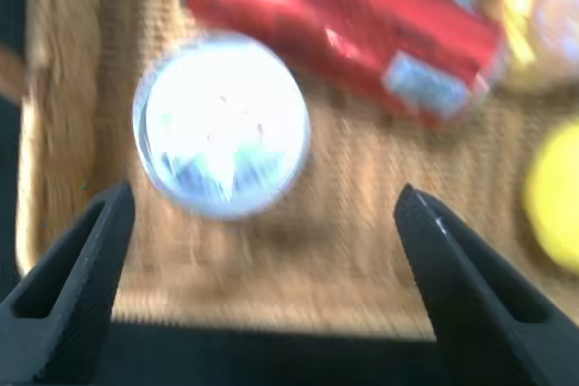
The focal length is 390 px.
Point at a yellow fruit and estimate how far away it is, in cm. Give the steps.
Location: (572, 183)
Endpoints: (571, 125), (571, 269)
Size in the image = 269 - 125 = 144 px
True size ~ 7.5 cm
Depth = focal length * true size / size in the image = 390 * 7.5 / 144 = 20.3 cm
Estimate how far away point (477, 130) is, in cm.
23.3
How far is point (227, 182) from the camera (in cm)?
13.5
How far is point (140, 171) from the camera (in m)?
0.227
